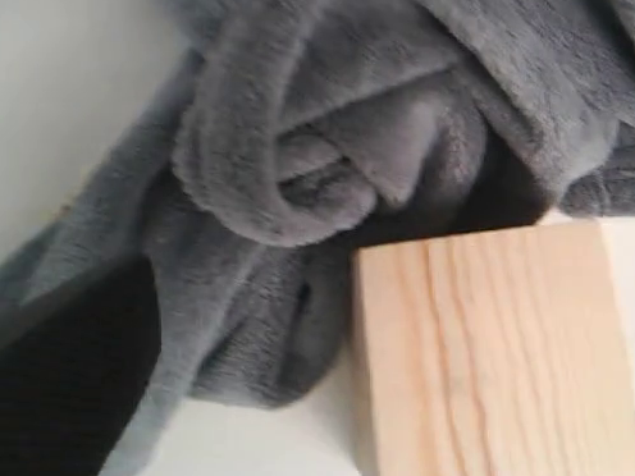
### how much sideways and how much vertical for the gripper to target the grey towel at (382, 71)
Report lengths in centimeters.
Left: 0.8 cm, then up: 3.3 cm.

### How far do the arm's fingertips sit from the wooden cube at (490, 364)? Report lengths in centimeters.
Approximately 7.0 cm.

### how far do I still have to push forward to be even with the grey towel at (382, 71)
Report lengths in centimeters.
Approximately 8.2 cm.

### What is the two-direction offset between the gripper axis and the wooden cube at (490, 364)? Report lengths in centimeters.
Right: 2.3 cm, then down: 4.5 cm.

